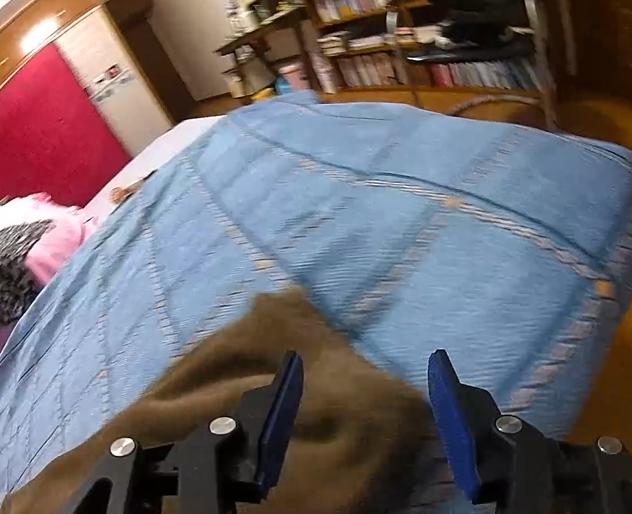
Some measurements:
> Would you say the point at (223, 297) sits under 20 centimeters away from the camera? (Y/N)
N.
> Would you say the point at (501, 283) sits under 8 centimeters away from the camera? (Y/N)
N.
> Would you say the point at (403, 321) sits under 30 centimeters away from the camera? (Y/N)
Y.
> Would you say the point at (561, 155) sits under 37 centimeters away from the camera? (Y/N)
Y.
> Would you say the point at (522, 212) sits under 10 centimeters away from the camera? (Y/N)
N.
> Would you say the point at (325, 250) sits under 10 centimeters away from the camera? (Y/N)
N.
